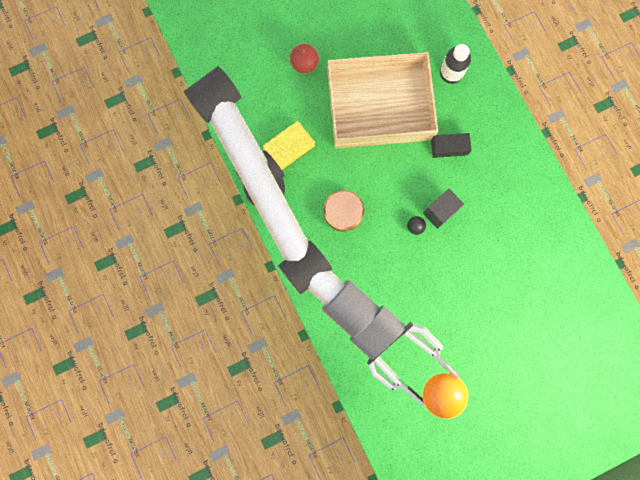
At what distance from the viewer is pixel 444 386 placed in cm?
115.6

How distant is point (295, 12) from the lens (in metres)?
1.518

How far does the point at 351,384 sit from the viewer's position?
138.4cm

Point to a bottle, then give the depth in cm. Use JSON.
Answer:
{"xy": [455, 64], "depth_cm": 141.2}

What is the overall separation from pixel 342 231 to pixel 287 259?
0.952ft

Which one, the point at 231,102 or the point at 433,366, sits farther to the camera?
the point at 433,366

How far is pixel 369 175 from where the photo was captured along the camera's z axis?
1457 millimetres

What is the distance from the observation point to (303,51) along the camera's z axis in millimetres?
1432

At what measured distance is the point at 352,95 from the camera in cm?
148.3

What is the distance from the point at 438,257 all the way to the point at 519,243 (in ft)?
0.577

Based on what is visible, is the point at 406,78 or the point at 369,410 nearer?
the point at 369,410

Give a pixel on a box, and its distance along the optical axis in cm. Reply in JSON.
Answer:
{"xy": [451, 145], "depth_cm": 143.0}

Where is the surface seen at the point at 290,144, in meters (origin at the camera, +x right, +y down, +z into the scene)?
(-0.063, -0.203, 1.433)

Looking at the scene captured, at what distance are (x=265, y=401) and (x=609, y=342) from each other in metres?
1.014

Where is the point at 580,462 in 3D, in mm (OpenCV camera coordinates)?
(525, 448, 1362)

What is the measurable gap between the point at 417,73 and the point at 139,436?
1307mm

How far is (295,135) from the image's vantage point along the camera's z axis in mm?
1437

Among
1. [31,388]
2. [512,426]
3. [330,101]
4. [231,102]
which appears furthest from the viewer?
[31,388]

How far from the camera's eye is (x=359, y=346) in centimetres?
118.3
